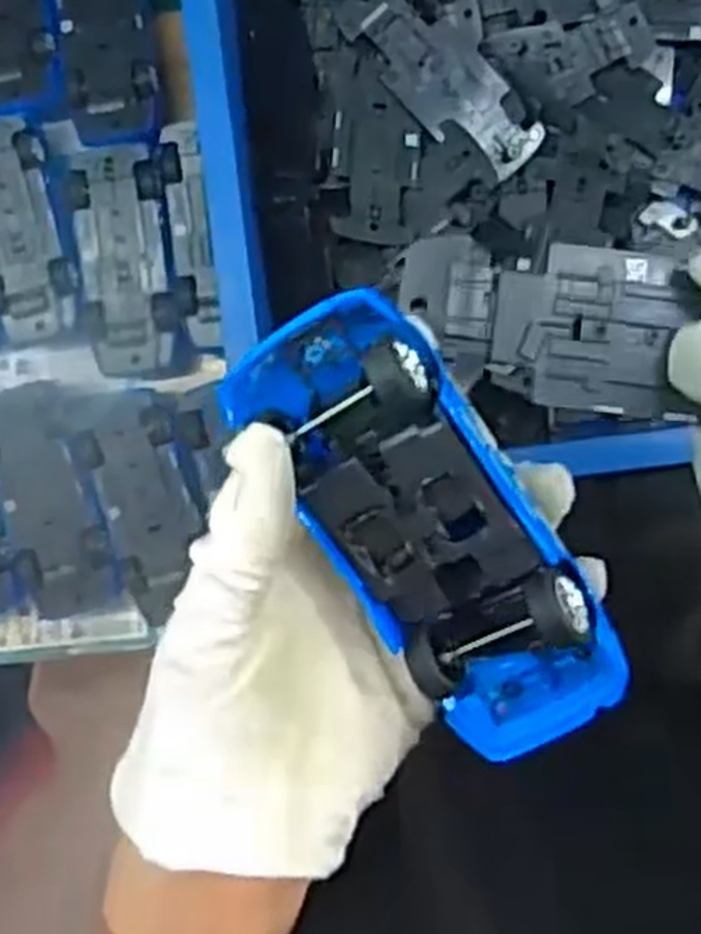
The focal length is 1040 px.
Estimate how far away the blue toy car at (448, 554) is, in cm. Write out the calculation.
Opposite edges: (287, 323), (578, 730)
True size ≈ 13.3 cm
Apparent size = √((578 - 287)² + (730 - 323)²) = 500 px
Depth = focal length · true size / apparent size = 1040 · 13.3 / 500 = 27.7 cm
